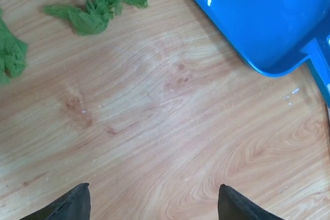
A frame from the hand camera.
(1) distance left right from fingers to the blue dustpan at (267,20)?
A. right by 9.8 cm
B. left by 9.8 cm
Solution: A. right by 9.8 cm
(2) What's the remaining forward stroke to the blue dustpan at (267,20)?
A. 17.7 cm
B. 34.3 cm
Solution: A. 17.7 cm
